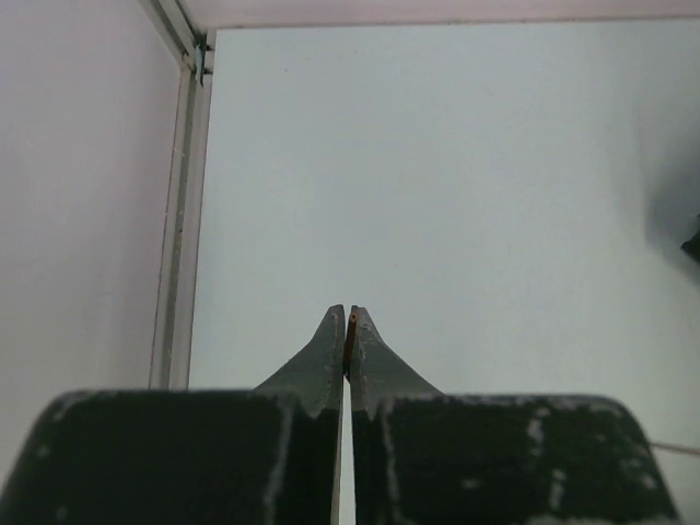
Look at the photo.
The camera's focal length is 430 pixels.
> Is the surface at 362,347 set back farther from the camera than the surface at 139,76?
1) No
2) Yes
1
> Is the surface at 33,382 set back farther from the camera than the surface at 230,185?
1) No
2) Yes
1
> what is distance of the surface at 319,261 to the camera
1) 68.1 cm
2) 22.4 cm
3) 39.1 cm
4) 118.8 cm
3
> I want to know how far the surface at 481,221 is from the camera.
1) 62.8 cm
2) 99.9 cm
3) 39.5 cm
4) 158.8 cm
3
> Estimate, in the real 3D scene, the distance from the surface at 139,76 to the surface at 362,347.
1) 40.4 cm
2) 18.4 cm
1
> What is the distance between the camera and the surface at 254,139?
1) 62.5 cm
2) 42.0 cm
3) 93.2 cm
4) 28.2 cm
2
